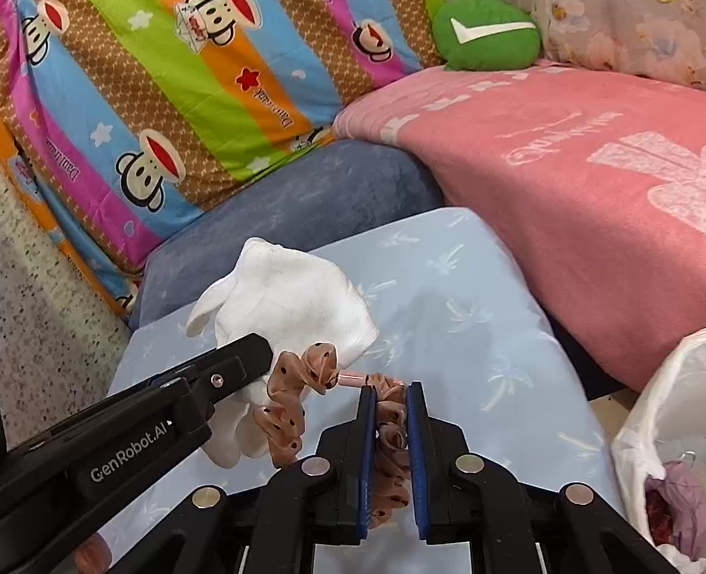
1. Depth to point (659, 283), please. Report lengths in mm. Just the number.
258
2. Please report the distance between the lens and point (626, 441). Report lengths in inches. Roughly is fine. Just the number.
6
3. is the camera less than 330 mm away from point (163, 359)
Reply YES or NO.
NO.
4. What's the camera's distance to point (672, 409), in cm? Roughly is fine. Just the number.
23
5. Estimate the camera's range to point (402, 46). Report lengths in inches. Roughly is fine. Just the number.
37
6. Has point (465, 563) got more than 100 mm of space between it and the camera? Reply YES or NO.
YES.
